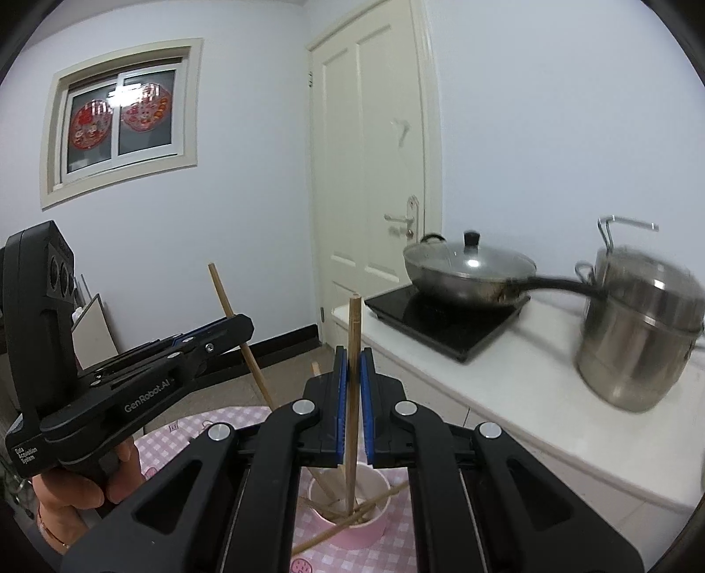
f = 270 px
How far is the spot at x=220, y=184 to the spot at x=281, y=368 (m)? Approximately 1.090 metres
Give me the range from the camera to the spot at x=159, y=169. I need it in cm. Approximately 104.0 centimetres
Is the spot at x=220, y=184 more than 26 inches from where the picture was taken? Yes
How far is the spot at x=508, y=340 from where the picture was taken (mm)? Approximately 478 millimetres
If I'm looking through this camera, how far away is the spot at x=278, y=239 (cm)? Approximately 153.1 centimetres
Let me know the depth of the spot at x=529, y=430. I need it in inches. Approximately 10.7 inches
